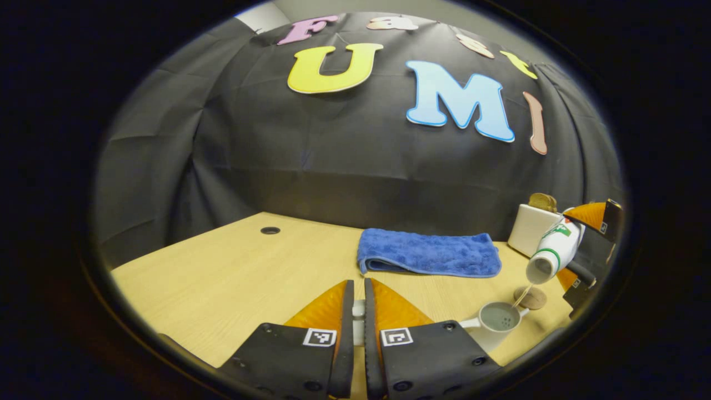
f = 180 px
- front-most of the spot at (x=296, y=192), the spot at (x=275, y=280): the spot at (x=275, y=280)
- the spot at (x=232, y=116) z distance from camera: 0.549m
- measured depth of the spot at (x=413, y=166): 0.538m
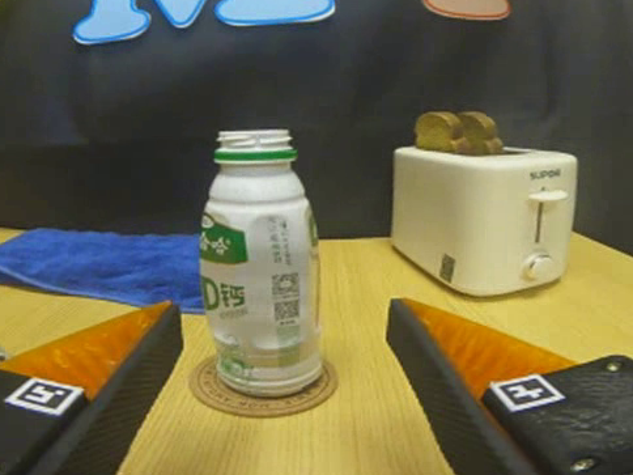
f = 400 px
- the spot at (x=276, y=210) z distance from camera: 0.179m
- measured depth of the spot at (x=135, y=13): 0.404m
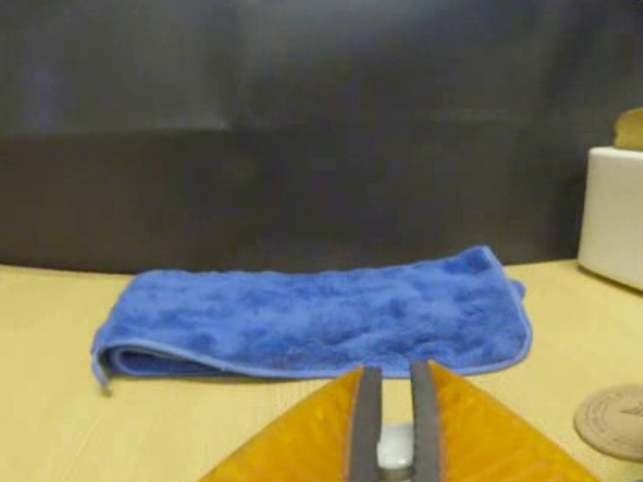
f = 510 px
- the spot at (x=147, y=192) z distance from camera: 0.579m
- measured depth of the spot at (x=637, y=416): 0.262m
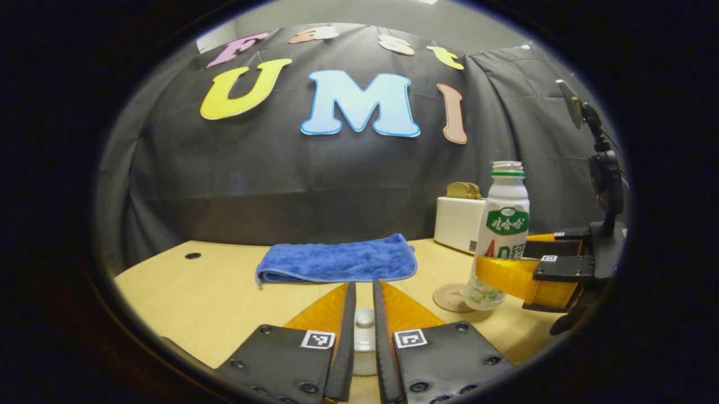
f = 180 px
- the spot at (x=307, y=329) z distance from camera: 0.071m
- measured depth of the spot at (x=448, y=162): 0.641m
